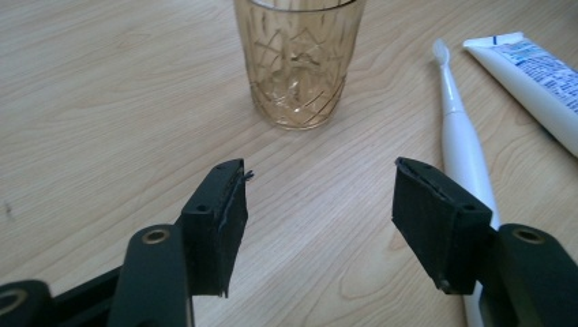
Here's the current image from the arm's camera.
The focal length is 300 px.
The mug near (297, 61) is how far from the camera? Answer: Around 16.7 cm
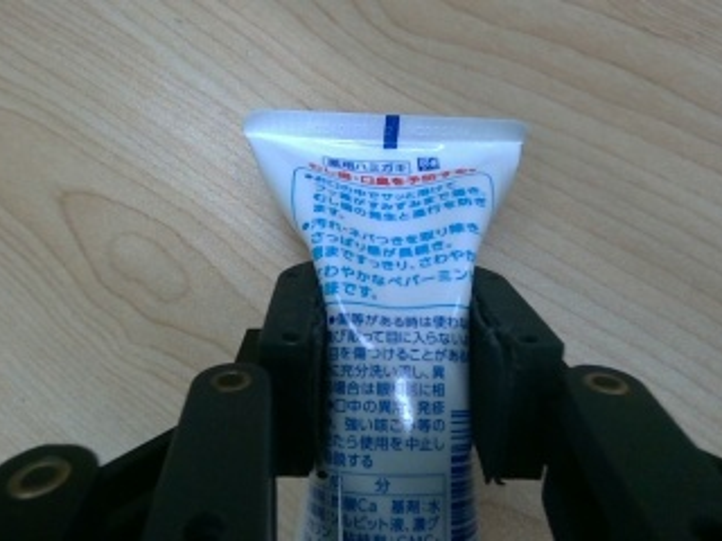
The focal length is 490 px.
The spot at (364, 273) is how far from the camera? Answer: Around 8.7 cm
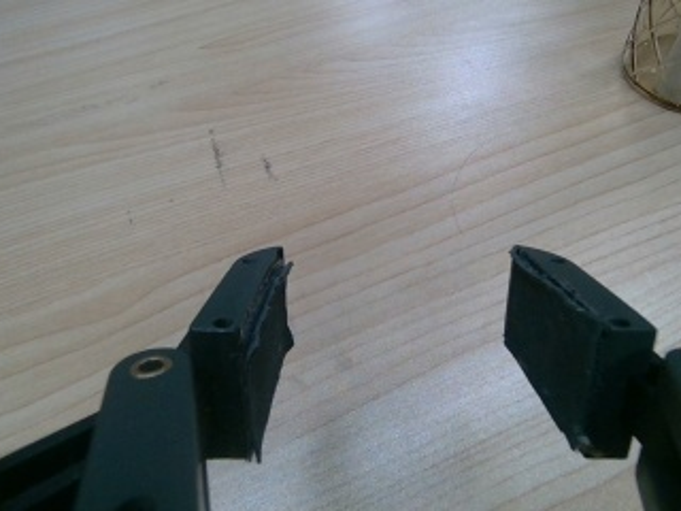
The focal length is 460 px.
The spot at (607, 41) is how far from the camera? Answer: Around 24.6 cm
